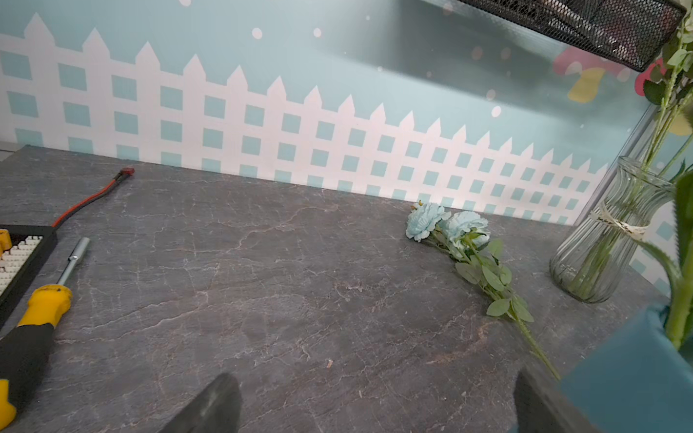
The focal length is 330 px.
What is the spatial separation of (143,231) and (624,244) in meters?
0.67

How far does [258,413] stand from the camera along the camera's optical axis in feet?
0.91

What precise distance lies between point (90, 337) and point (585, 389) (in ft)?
1.17

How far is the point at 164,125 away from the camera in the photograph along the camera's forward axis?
543 millimetres

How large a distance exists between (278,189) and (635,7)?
57.3 centimetres

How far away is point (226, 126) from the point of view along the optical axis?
1.835 ft

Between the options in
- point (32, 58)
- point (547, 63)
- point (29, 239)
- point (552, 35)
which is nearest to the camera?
point (29, 239)

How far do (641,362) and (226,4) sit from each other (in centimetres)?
56.6

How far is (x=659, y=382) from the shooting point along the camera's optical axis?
4.49 inches

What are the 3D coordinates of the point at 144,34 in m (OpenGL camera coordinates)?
(-0.279, 0.239, -0.477)

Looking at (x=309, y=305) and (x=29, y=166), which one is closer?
(x=309, y=305)

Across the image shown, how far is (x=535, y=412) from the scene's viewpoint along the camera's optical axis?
0.08 metres

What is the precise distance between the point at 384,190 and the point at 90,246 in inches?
18.55

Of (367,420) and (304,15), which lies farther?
(304,15)

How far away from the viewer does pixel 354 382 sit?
12.44 inches

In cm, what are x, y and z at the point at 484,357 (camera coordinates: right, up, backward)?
(16.4, -15.5, -37.6)

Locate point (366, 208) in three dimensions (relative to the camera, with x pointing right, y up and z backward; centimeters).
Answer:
(3.9, 1.4, -58.7)

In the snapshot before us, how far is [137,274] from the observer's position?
0.36m

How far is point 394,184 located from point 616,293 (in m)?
0.46

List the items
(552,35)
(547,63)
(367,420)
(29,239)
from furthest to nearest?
(547,63), (552,35), (29,239), (367,420)

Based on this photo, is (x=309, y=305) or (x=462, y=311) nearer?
(x=309, y=305)

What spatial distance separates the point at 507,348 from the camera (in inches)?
15.61

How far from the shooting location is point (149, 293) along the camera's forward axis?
13.57 inches
